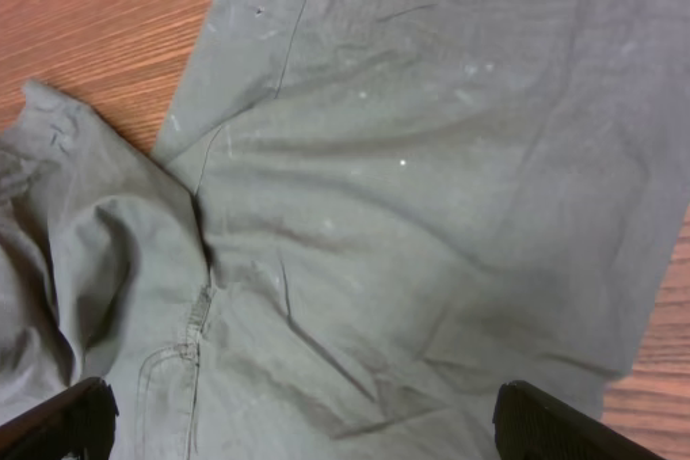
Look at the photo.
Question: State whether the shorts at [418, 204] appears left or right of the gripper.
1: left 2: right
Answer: 2

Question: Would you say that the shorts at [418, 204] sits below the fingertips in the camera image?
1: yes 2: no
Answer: 2

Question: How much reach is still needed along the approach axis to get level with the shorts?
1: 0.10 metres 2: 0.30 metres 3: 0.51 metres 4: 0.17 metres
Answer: 4

